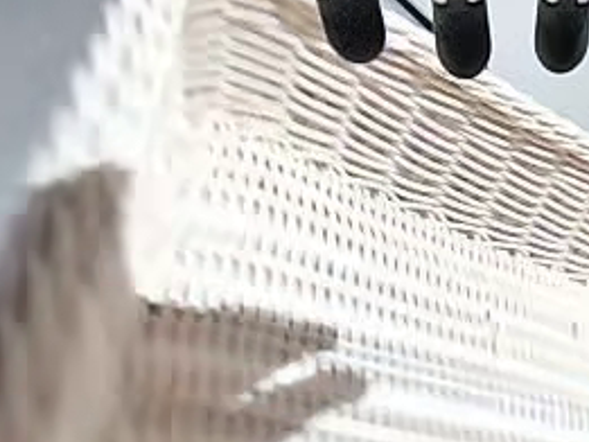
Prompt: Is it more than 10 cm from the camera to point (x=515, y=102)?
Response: Yes

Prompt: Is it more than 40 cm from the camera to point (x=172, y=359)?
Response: No

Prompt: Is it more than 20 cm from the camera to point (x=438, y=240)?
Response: Yes

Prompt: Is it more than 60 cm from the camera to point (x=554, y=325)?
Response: No

